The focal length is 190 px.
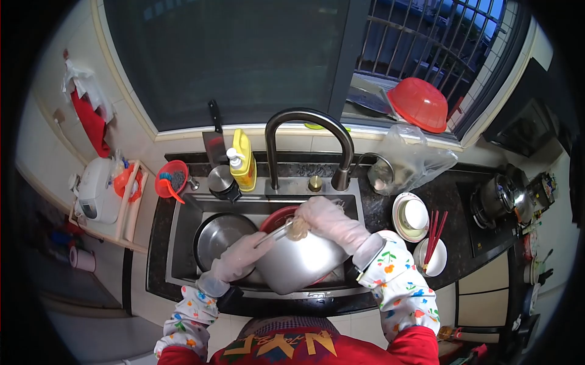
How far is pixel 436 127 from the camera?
0.688m

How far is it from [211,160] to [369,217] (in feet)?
2.150

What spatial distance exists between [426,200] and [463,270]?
1.318 ft

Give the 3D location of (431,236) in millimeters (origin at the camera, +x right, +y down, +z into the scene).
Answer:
(475, 197, 531)

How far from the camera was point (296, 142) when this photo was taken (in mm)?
666

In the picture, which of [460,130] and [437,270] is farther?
[460,130]

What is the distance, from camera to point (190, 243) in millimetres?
683

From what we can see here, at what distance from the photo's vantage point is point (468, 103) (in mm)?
582

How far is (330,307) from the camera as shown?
0.501 metres

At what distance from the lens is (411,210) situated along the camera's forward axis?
0.560 meters

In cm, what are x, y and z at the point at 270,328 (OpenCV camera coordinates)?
(-7.0, 34.5, 33.3)

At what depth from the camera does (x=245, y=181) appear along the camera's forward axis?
58.7 cm

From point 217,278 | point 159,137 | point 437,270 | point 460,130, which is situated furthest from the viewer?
point 460,130

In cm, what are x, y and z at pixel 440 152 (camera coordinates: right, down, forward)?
(42.8, -9.0, 44.6)

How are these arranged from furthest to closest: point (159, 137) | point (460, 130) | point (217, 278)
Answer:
point (460, 130)
point (159, 137)
point (217, 278)

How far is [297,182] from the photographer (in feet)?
2.336

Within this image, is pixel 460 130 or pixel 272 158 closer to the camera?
pixel 272 158

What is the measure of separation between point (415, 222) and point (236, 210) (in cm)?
76.3

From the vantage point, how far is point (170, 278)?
50.3 centimetres

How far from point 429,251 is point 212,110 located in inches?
35.63

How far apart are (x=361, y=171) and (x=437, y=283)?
23.61 inches

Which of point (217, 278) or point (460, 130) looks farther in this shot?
point (460, 130)

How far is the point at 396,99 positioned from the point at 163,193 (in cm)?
112.3
